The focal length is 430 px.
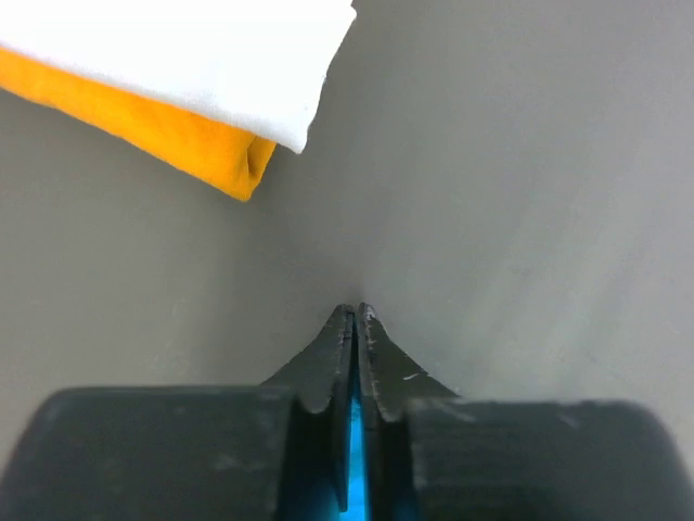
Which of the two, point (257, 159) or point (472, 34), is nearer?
point (257, 159)

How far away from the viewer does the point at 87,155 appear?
13.2 cm

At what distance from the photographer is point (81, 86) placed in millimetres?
107

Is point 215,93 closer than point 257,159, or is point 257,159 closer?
point 215,93

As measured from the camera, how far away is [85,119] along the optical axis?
0.116 meters

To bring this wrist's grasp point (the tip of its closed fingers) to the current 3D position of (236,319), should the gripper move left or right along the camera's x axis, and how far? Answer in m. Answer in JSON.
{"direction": "left", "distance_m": 0.041}

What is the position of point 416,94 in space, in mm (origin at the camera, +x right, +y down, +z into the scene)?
(23, -58, 149)

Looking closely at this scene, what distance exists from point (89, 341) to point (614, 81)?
211mm

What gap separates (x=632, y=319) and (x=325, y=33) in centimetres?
16.1

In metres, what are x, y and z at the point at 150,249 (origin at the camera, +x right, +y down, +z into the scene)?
(-0.066, -0.004, 0.138)

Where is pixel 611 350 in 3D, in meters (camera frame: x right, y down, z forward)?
(0.106, 0.036, 0.172)

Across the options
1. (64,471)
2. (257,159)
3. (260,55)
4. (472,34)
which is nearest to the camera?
(64,471)

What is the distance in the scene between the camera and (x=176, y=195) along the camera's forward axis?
0.138 metres

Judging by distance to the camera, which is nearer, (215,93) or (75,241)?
(215,93)

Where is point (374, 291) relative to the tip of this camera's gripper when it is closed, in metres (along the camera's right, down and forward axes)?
(0.007, -0.008, 0.004)

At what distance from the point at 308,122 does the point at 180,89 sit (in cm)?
3.2

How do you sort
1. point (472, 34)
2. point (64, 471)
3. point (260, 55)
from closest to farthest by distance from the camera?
1. point (64, 471)
2. point (260, 55)
3. point (472, 34)

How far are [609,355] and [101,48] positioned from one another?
0.655 ft

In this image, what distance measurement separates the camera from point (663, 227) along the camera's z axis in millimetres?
171

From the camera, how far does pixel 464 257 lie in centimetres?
15.8

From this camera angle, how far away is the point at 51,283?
0.134 meters

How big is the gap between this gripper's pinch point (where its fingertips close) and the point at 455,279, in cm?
4.0

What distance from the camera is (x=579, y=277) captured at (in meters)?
0.167

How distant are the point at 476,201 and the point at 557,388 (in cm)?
8.3

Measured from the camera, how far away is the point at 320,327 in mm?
151

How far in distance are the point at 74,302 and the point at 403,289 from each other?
11.1cm

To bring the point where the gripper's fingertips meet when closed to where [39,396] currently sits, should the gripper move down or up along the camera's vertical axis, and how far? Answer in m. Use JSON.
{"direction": "down", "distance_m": 0.025}
